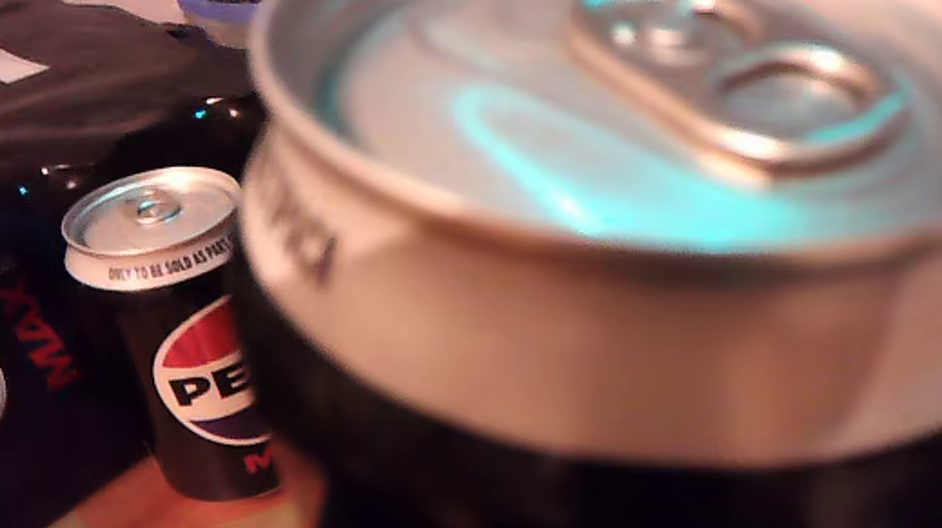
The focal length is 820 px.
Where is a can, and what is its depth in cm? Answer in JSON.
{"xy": [147, 236], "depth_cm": 25.5}
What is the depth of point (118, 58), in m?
0.360
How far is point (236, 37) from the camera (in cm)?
53.0
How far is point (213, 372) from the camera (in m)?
0.271
